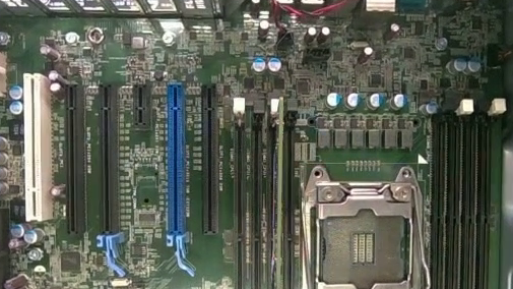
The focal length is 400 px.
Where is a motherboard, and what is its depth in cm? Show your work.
Location: (198, 176)
Opposite edges: (10, 209), (499, 189)
Size in pixels = √((499 − 10)² + (209 − 189)²) = 489 px
Real size ≈ 30.9 cm
Distance = focal length × real size ÷ size in pixels = 400 × 30.9 ÷ 489 = 25.3 cm
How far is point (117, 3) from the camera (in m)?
0.230
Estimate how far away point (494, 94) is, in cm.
25.7
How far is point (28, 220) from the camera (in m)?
0.233
